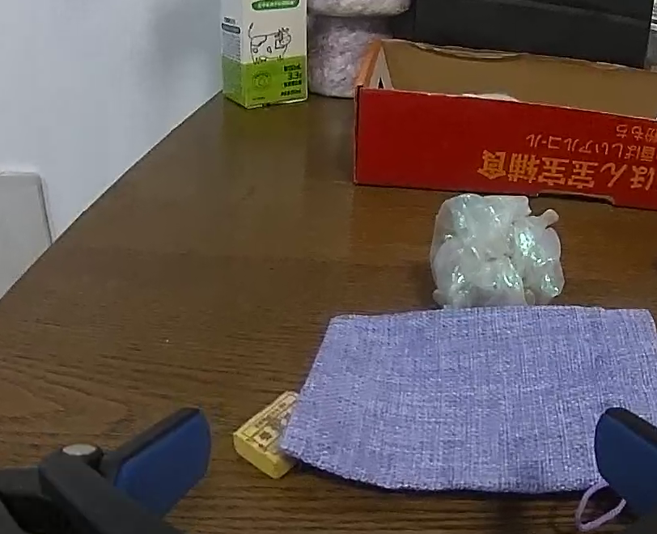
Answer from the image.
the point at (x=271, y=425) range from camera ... 20.7 centimeters
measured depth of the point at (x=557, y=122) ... 37.6 centimeters
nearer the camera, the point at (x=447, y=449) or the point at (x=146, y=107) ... the point at (x=447, y=449)
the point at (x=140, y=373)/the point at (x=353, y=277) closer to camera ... the point at (x=140, y=373)
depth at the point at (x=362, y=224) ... 37.3 centimeters
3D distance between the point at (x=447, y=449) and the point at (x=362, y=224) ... 19.5 centimeters
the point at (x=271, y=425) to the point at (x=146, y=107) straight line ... 68.9 centimeters
